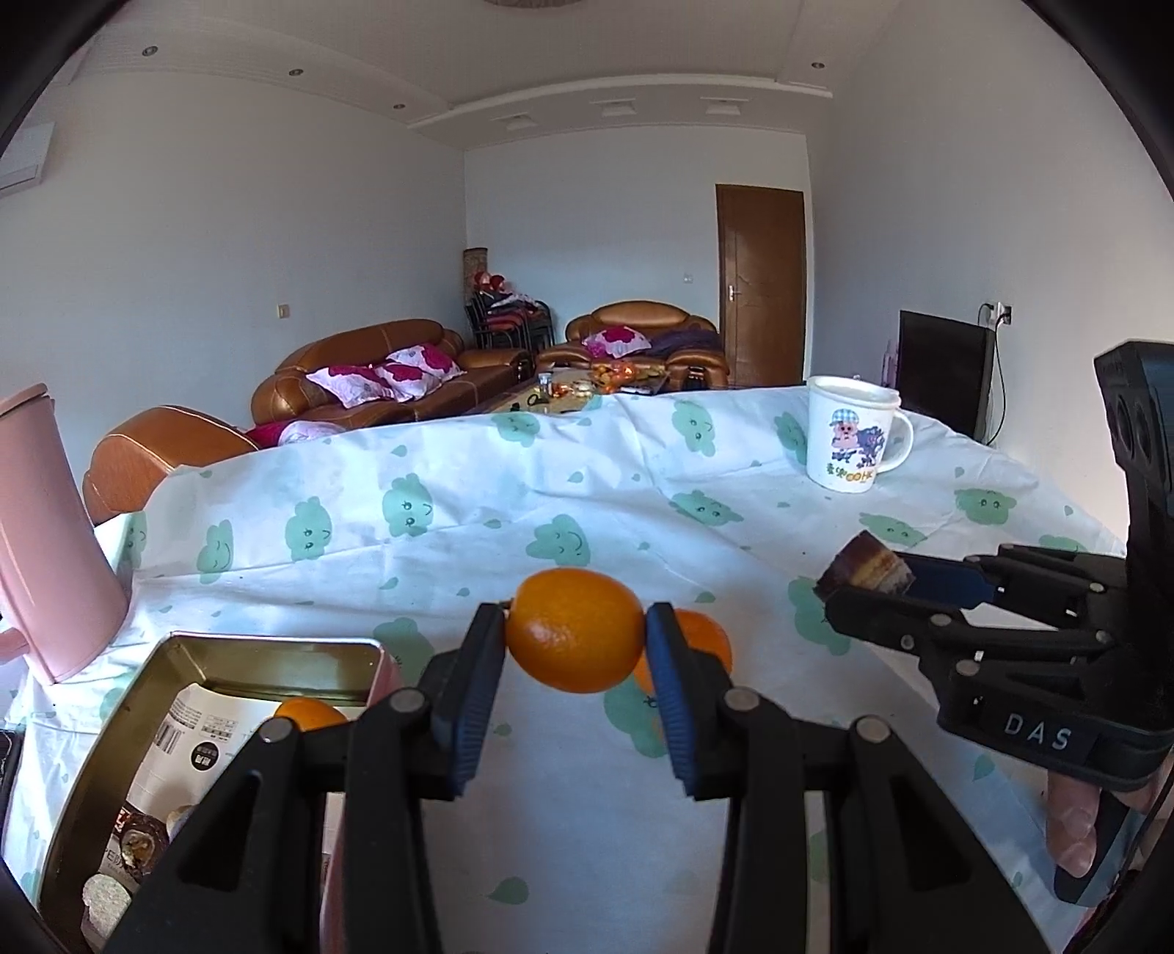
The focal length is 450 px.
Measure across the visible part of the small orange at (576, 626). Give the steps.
Actual size ≈ 3.3 cm
Edge pixels: (558, 689), (593, 571)
Size in pixels = sqrt((593 - 558)^2 + (689 - 571)^2) = 123 px
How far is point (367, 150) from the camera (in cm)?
248.7
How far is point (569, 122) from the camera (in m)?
3.184
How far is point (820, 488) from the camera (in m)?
0.390
